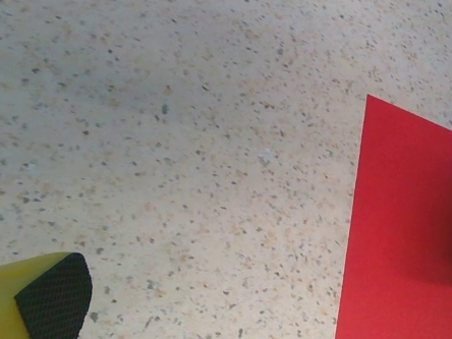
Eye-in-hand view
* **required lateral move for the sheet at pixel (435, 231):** right
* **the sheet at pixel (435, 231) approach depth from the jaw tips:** 5.9 in
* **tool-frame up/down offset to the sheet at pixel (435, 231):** 4.7 in down
